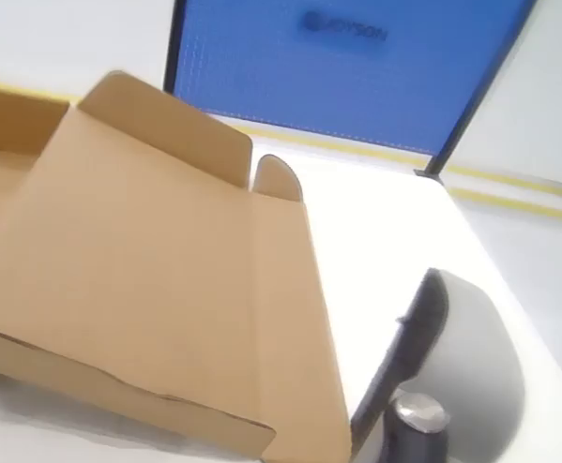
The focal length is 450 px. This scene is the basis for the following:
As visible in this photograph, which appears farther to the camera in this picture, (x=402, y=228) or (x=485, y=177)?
(x=485, y=177)

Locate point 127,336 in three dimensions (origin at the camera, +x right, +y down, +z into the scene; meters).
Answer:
(-0.100, 0.068, 0.279)

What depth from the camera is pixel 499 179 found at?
2959 mm

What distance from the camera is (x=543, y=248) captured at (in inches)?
101.52

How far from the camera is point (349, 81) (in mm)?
2437

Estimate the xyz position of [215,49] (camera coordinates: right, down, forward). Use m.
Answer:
(-0.317, -0.858, 2.209)

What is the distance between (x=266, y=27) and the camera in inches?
86.58

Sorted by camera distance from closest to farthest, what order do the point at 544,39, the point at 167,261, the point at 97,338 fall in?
the point at 97,338
the point at 167,261
the point at 544,39

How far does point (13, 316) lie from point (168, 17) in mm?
2143

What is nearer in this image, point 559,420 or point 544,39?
point 559,420

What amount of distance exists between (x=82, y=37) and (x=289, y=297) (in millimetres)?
2147

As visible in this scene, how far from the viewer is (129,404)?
0.22 m

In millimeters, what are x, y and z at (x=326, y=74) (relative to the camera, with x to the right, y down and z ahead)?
(201, -759, 2388)

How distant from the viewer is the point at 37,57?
2089 mm

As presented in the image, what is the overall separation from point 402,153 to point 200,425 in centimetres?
265.9

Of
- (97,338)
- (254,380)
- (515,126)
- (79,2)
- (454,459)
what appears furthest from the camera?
(515,126)

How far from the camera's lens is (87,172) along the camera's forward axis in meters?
0.37

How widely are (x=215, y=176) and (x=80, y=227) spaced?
0.655 feet

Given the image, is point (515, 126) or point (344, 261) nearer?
point (344, 261)

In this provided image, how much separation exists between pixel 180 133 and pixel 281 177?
12.3 centimetres

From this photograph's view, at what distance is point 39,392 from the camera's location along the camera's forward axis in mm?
261

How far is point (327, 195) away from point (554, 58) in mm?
2469

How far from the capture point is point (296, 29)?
7.306ft
